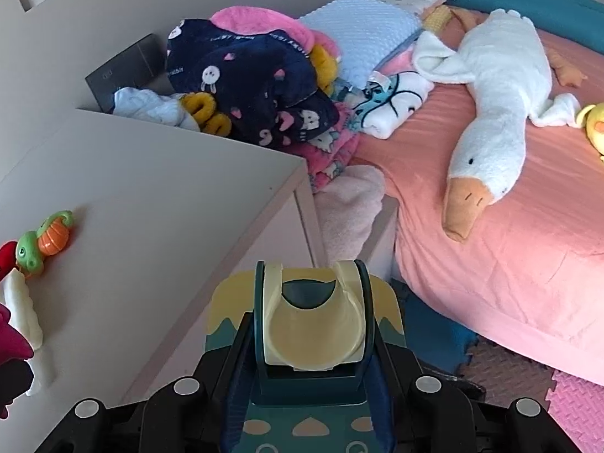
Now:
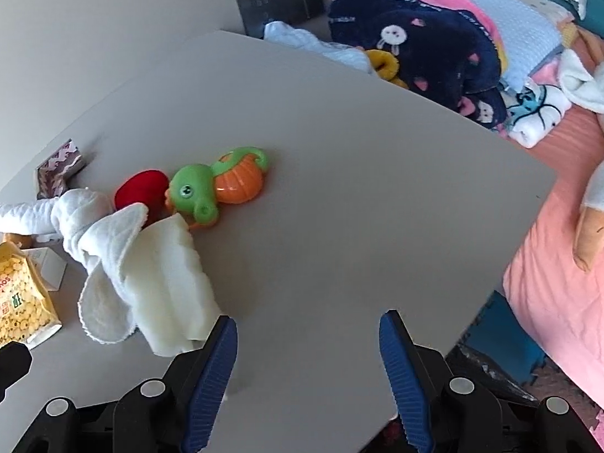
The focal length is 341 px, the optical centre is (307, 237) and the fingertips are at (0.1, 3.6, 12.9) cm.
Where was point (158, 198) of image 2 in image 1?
[12, 261]
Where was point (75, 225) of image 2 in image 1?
out of view
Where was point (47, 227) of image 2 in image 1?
out of view
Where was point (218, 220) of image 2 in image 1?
[44, 269]
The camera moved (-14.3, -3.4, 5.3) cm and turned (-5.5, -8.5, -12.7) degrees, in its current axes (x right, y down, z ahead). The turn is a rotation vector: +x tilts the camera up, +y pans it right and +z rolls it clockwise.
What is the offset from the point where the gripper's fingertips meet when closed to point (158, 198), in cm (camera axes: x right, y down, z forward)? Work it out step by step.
Match in image 1: (12, 261)
Lens distortion: too large to triangulate
Depth: about 23.5 cm
Right of the camera: about -11.1 cm
Down from the camera: about -2.9 cm
Offset = (right, down, depth) - fingertips = (-11.1, -2.9, 23.5) - (0.1, 3.6, 12.9) = (-11.2, -6.5, 10.6) cm
Between the fingers? no
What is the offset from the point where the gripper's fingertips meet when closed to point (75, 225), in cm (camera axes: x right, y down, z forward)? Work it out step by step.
Match in image 1: out of view, so can't triangulate
Depth: about 19.5 cm
Right of the camera: about -16.1 cm
Down from the camera: about -0.8 cm
Offset = (right, down, depth) - fingertips = (-16.1, -0.8, 19.5) - (0.1, 3.6, 12.9) = (-16.2, -4.4, 6.6) cm
Between the fingers? no
